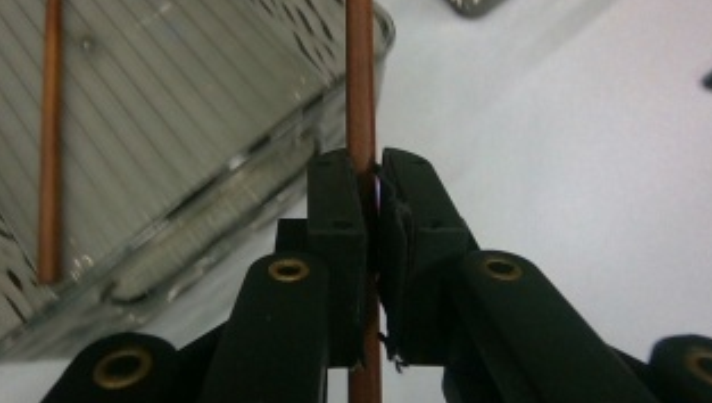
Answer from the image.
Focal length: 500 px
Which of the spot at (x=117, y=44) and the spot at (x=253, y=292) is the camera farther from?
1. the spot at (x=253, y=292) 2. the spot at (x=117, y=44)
2. the spot at (x=117, y=44)
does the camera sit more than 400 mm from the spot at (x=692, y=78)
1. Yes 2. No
2. No
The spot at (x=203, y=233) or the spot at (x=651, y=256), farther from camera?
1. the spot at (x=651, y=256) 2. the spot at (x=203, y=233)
1. the spot at (x=651, y=256)
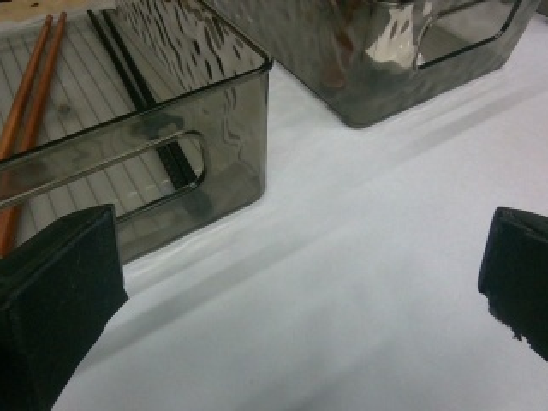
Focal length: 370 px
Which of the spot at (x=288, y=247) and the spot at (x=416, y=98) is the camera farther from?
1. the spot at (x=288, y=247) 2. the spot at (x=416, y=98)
2. the spot at (x=416, y=98)
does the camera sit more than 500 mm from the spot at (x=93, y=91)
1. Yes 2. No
2. No
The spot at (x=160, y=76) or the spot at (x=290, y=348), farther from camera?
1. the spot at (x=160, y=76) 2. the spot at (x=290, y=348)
1. the spot at (x=160, y=76)
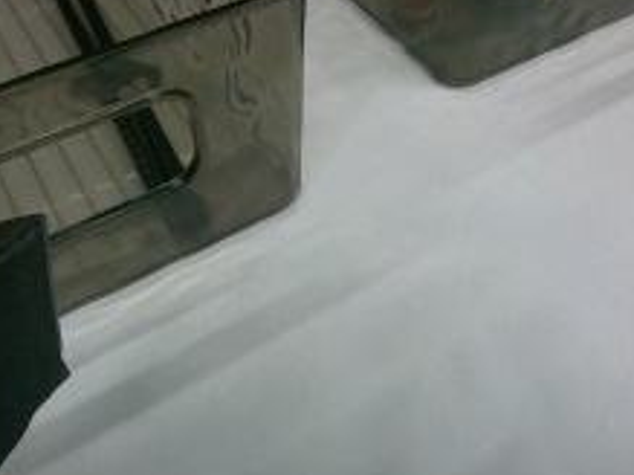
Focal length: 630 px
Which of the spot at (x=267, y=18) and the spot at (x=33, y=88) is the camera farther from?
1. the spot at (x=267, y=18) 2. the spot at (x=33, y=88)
1. the spot at (x=267, y=18)
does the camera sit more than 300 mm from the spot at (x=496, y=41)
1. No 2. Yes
1. No
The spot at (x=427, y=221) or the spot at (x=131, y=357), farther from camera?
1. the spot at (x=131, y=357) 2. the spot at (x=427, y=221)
2. the spot at (x=427, y=221)
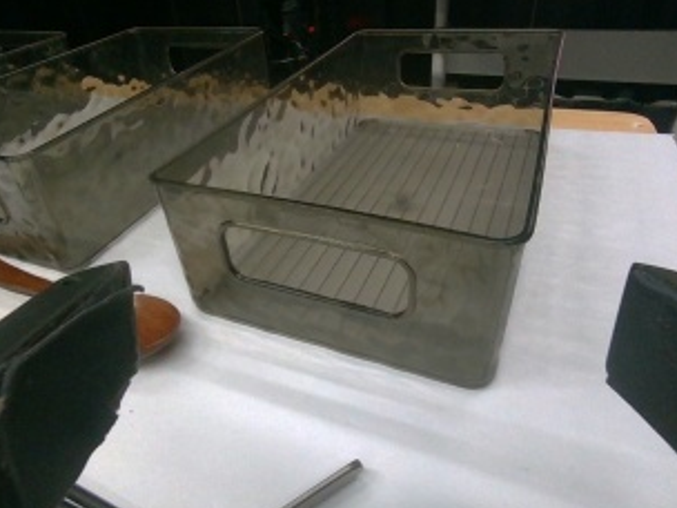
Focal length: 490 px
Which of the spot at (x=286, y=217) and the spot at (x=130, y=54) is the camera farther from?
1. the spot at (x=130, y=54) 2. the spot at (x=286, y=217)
1. the spot at (x=130, y=54)
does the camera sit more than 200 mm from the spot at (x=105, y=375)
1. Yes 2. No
2. No
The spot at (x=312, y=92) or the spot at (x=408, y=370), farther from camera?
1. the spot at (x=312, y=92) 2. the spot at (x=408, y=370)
1. the spot at (x=312, y=92)
